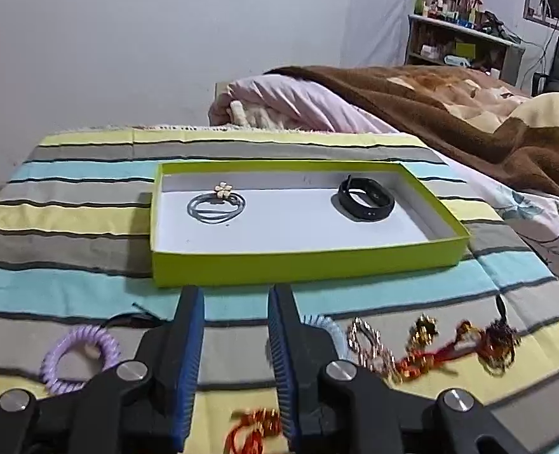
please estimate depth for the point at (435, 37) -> 230.5 centimeters
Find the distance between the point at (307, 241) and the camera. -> 35.6 centimeters
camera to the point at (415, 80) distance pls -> 104.1 centimeters
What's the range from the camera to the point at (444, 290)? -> 32.1 centimeters
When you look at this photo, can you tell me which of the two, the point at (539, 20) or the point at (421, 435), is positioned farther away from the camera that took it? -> the point at (539, 20)
